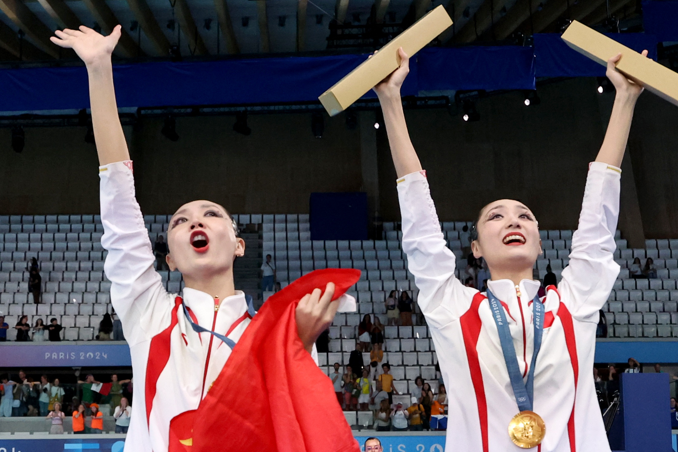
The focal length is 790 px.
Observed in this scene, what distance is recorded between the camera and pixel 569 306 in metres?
2.96

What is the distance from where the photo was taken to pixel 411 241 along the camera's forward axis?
2932 millimetres

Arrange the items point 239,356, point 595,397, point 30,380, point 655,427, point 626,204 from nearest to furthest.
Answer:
1. point 239,356
2. point 595,397
3. point 655,427
4. point 30,380
5. point 626,204

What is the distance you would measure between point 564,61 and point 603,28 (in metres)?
4.15

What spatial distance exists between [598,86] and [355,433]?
46.1 feet

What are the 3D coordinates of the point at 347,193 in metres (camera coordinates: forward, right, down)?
(21.12, 0.23, -0.88)

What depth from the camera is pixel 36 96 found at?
1336 cm

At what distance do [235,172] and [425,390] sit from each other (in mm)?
12125

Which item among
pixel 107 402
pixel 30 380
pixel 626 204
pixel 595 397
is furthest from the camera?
pixel 626 204

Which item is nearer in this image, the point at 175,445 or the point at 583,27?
the point at 175,445

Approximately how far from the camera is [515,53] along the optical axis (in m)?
13.5

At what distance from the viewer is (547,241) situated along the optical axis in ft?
66.2

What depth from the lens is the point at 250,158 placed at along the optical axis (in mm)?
23644

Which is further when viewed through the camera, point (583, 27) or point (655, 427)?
point (655, 427)

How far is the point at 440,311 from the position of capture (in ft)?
9.64

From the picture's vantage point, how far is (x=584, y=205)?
3021mm

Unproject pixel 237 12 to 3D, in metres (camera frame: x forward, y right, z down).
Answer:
(17.56, -2.24, -4.73)

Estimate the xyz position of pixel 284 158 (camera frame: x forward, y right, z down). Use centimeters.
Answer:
(2365, -162, -202)

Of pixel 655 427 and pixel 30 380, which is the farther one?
pixel 30 380

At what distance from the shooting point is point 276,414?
7.65ft

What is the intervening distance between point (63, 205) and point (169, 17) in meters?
7.99

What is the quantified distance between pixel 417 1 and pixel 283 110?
675 cm

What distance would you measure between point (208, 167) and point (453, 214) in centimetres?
739
